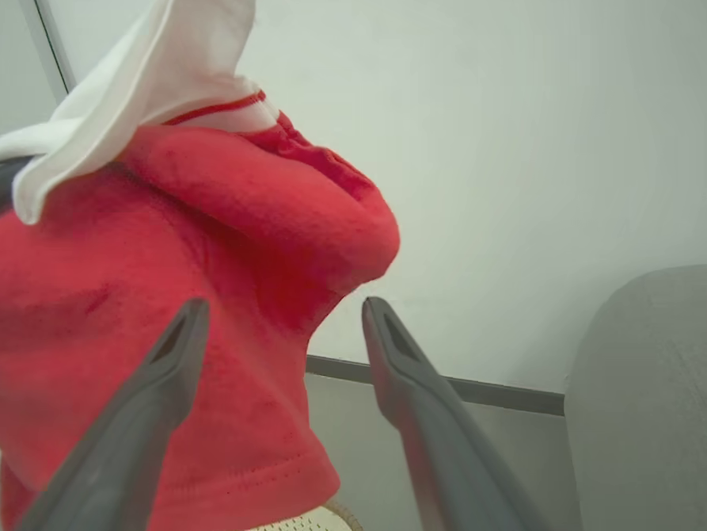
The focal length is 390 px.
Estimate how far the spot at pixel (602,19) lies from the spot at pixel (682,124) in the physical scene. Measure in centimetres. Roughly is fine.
15 cm.
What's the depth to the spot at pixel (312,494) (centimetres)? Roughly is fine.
12 cm.
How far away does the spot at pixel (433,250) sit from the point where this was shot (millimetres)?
642 mm.
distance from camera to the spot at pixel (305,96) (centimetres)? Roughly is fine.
60 cm.
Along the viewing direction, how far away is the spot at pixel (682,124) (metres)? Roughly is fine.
0.49 m.
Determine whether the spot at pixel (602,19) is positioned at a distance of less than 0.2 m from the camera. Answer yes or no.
No.
